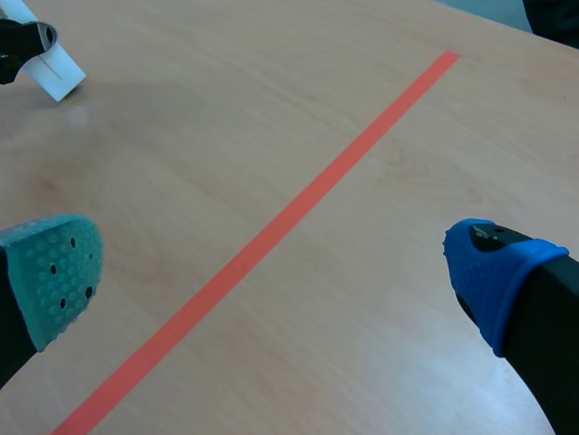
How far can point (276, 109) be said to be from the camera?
1.573ft

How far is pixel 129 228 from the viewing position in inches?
15.65

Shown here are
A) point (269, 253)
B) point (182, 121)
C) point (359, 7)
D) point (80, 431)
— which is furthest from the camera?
point (359, 7)

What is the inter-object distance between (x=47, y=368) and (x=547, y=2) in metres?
0.874

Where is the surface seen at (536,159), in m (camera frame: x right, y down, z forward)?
(0.251, -0.059, 0.413)

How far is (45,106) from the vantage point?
510 mm

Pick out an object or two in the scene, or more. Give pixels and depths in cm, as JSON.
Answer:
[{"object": "white card", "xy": [54, 70], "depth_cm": 48.2}]

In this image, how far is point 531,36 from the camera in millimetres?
531

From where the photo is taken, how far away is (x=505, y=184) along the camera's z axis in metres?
0.397

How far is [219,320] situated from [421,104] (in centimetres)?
32.0

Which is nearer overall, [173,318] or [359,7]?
[173,318]

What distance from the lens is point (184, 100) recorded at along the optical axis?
0.499m

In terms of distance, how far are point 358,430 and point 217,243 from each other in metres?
0.193

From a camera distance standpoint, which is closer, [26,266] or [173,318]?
[26,266]

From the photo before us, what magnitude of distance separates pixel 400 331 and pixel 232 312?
0.135 m

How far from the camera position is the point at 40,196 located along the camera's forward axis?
428 millimetres

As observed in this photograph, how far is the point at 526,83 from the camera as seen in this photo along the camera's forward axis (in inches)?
18.84

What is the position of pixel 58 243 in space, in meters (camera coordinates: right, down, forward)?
(-0.054, 0.006, 0.100)
